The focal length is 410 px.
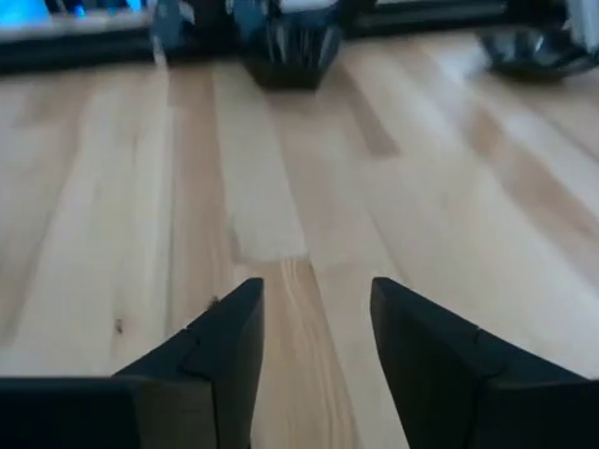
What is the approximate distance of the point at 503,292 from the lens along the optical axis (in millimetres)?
210

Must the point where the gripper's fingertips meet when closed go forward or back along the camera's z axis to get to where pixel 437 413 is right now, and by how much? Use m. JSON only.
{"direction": "back", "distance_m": 0.037}

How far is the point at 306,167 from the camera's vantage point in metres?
0.287

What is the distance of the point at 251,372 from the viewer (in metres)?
0.085

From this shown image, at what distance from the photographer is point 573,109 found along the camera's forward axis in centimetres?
34.2

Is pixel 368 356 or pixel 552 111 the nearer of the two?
pixel 368 356

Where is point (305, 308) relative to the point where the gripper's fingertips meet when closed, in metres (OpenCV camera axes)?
(-0.003, 0.022, 0.093)

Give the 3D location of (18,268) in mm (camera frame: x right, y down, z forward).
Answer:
(-160, 25, 222)

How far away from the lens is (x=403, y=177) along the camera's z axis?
0.277 meters

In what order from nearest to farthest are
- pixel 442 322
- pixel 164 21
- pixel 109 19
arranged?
pixel 442 322 < pixel 164 21 < pixel 109 19

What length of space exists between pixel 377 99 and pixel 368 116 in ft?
0.104

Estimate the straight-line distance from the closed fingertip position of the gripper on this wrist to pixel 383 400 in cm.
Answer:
8.7

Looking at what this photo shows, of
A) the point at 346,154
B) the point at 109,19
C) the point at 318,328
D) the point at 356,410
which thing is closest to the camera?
the point at 356,410

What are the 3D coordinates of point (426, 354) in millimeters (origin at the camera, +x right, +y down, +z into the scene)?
(24, 24, 76)

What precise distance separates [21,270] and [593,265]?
316 mm

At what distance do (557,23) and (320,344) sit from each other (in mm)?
466

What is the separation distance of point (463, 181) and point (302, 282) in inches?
5.40

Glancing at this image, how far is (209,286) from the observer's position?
0.213 metres

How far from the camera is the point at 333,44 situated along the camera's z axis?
380 millimetres

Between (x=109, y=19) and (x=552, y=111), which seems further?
(x=109, y=19)

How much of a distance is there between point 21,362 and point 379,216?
0.204 meters

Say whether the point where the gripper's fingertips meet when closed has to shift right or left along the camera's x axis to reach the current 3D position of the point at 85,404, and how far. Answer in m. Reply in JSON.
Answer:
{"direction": "left", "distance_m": 0.025}

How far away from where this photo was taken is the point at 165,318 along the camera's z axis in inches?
7.82

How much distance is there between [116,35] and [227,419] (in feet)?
1.578

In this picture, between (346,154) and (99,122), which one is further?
(99,122)

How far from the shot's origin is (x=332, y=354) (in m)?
0.185

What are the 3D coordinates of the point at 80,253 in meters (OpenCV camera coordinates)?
(-0.128, 0.017, 0.230)
